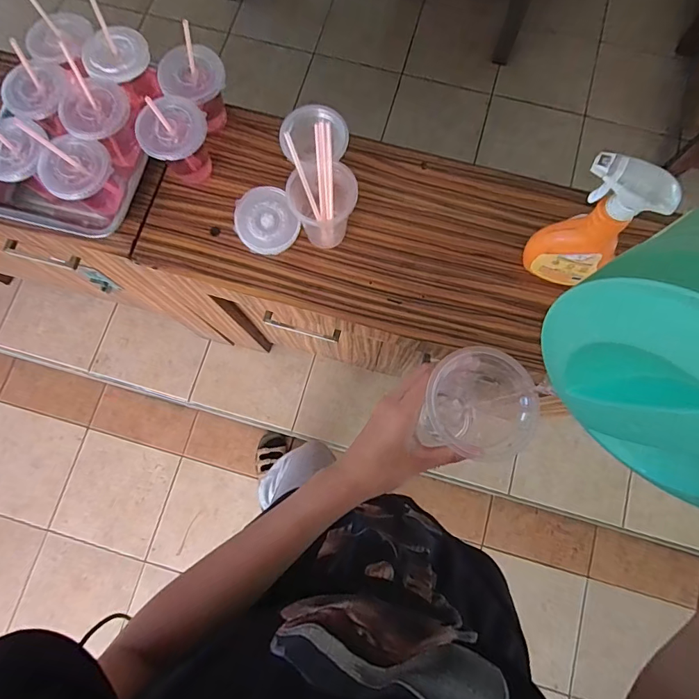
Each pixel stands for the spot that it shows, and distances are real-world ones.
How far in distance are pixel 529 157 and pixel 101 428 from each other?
1.499m

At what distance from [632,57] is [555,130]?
361 millimetres

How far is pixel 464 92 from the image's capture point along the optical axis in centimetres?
135.4

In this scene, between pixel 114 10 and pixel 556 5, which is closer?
pixel 556 5

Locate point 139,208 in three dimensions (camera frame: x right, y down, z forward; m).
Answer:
(-0.324, -0.217, 0.676)

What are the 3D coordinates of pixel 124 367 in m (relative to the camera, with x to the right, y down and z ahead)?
(-0.619, 0.049, 1.208)

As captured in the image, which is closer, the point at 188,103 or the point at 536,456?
the point at 188,103

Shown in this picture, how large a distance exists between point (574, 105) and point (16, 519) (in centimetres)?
199.8

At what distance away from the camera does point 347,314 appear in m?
0.655

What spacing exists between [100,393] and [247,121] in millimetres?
932

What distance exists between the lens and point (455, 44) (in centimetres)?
132.3

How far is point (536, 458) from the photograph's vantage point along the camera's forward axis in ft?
3.792

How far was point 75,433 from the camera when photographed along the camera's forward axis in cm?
124.2

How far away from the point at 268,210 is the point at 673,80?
4.798ft

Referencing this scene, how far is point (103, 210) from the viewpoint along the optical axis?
0.651 meters

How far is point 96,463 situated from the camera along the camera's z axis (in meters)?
1.241

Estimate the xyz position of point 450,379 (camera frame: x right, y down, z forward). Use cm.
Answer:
(9.9, 2.9, 42.8)

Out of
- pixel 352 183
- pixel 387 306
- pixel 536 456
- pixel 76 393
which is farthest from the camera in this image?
pixel 76 393

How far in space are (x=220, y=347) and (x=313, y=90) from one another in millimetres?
866

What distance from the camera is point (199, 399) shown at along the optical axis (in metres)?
1.192

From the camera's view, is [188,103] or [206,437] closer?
[188,103]

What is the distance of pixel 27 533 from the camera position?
46.78 inches

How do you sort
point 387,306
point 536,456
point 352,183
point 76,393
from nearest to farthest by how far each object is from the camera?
point 352,183
point 387,306
point 536,456
point 76,393
